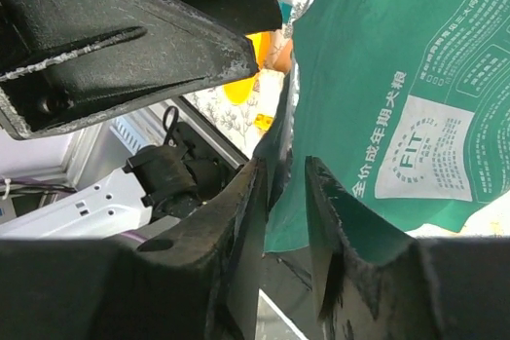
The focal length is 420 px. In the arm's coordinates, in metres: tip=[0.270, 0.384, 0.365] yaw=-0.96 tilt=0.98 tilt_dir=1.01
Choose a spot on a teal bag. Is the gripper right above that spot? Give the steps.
Teal bag: pixel (449, 31)
Where the gripper would land: (285, 163)
Error right in the picture ≈ 0.042 m
Error up in the picture ≈ 0.055 m
Picture right, in the arm's axes = (cos(yaw), sin(yaw)) = (cos(-0.96), sin(-0.96)) = (0.574, -0.819)
Picture up, in the arm's axes = (-sin(yaw), cos(yaw)) = (0.819, 0.574)
Move = error right × picture right + error up × picture up = 0.042 × (0.574, -0.819) + 0.055 × (0.819, 0.574) = (0.069, -0.003) m
Goal = tip + move = (0.270, 0.384) + (0.069, -0.003) = (0.339, 0.381) m
Distance to move = √(0.069² + (-0.003)²) = 0.069 m
Lined up (within 0.02 m)? 0.069 ≥ 0.02, so no
